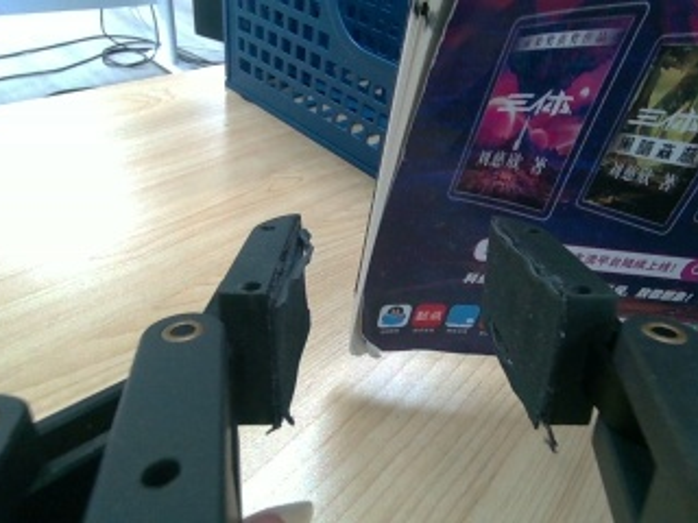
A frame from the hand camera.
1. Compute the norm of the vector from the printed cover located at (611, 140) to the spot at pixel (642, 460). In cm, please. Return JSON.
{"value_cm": 12.5}
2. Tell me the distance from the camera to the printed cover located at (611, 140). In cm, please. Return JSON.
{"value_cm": 15.8}
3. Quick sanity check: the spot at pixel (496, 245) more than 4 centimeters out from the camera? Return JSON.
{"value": true}
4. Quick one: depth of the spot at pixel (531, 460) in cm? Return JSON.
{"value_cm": 21.2}
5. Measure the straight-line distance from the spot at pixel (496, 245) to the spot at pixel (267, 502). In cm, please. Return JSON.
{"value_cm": 14.4}
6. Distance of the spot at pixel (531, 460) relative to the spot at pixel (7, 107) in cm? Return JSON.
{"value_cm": 44.7}
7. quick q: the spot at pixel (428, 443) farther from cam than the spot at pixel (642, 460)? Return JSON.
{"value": true}
